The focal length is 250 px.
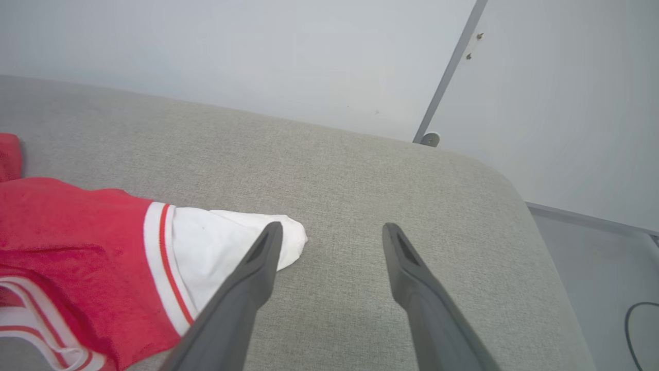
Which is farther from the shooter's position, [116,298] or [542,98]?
[542,98]

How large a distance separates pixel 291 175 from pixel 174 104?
0.785 ft

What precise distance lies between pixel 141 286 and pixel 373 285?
0.184 m

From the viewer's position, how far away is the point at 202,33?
0.467m

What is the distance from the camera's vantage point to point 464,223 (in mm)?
309

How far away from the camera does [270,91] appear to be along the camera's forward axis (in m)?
0.538

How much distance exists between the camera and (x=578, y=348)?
0.236 m

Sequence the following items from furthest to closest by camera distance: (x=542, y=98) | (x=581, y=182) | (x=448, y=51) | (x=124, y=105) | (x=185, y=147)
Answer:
(x=581, y=182)
(x=542, y=98)
(x=448, y=51)
(x=124, y=105)
(x=185, y=147)

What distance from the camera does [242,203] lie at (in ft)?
0.884

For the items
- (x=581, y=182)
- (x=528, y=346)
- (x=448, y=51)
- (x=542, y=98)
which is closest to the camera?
(x=528, y=346)

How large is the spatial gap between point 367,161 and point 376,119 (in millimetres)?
236

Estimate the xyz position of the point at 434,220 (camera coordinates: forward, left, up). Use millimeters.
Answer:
(301, -125, -42)

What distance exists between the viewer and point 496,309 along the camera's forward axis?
0.244 meters

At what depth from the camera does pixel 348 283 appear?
234 mm

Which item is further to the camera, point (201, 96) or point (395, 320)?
point (201, 96)

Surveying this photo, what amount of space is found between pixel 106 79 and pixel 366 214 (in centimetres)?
66.6

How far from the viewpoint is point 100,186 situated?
0.843 ft

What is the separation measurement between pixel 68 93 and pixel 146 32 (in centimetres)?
18.6

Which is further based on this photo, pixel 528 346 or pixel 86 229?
pixel 528 346

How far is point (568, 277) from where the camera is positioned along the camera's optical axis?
70.1 centimetres

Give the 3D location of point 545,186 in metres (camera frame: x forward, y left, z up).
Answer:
(0.707, -0.615, -0.005)

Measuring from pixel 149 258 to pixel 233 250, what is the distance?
5.7 cm

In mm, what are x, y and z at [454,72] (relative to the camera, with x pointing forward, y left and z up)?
(513, -255, 227)
